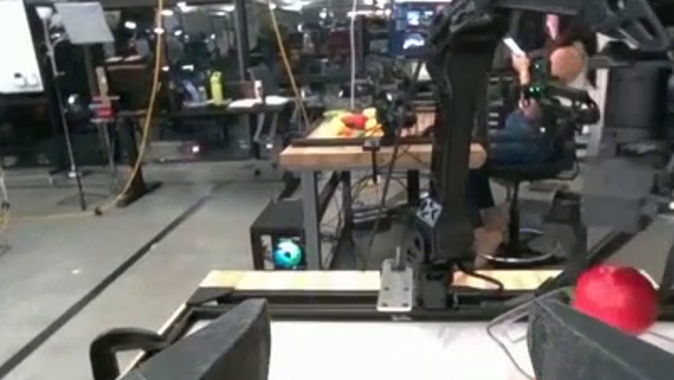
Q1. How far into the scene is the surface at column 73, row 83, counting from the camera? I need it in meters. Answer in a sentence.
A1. The z-distance from the camera to the surface at column 73, row 83 is 4.11m.

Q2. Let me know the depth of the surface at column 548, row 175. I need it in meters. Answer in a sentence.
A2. From the viewpoint of this photo, the surface at column 548, row 175 is 2.36m away.

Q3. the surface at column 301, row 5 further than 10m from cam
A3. no

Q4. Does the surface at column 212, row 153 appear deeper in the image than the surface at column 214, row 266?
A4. yes

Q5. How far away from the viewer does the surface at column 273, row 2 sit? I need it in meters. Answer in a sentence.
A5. Along the camera's viewing axis, the surface at column 273, row 2 is 4.56m out.

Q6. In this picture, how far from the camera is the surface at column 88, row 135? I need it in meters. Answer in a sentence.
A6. In this image, the depth of the surface at column 88, row 135 is roughly 4.51m.

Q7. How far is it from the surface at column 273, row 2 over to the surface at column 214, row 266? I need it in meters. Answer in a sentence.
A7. The distance of the surface at column 273, row 2 from the surface at column 214, row 266 is about 2.48m.

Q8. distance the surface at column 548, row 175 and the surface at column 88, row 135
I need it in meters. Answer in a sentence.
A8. The distance separating the surface at column 548, row 175 and the surface at column 88, row 135 is roughly 3.67m.

